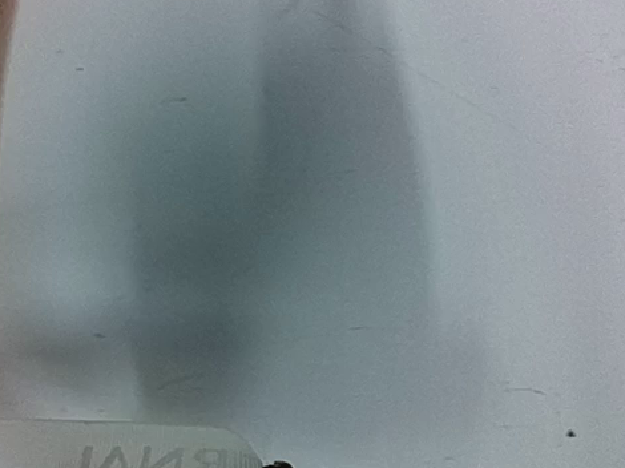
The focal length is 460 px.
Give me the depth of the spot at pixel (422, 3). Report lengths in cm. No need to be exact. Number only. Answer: 13
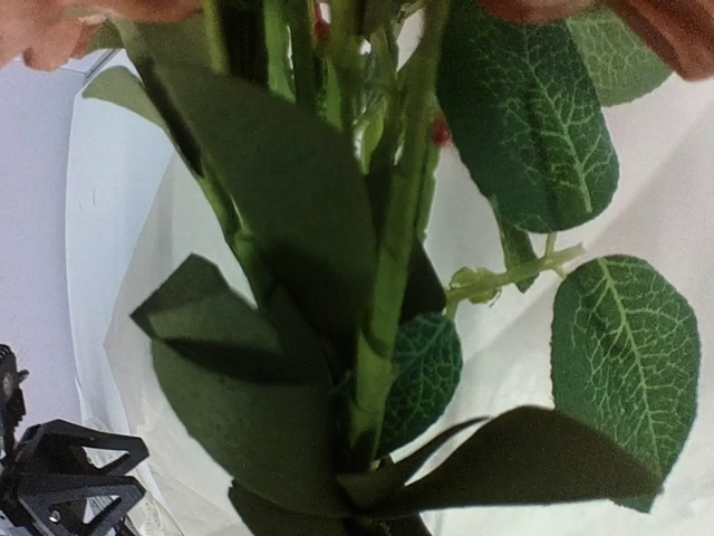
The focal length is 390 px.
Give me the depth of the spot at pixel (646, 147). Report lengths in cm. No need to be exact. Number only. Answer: 12
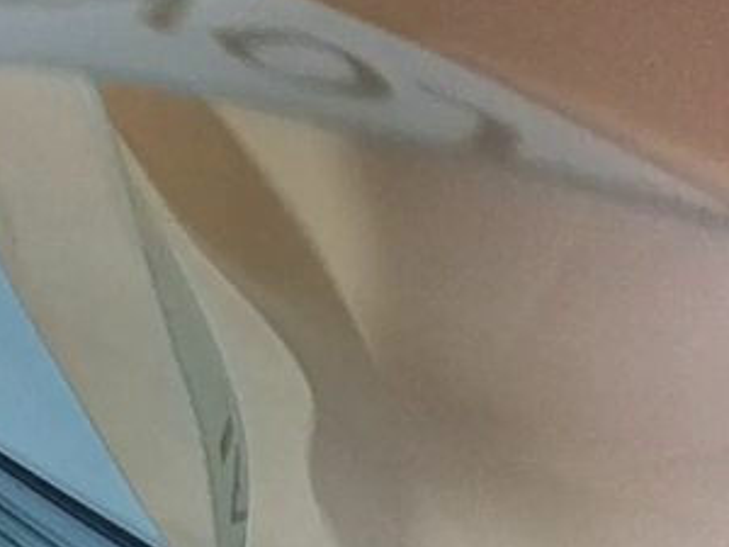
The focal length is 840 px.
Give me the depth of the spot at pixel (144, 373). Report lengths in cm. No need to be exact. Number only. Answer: 13
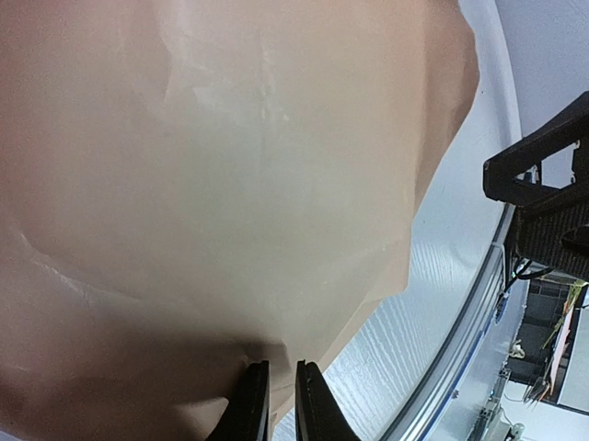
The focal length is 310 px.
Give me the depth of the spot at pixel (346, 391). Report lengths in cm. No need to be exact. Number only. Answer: 16
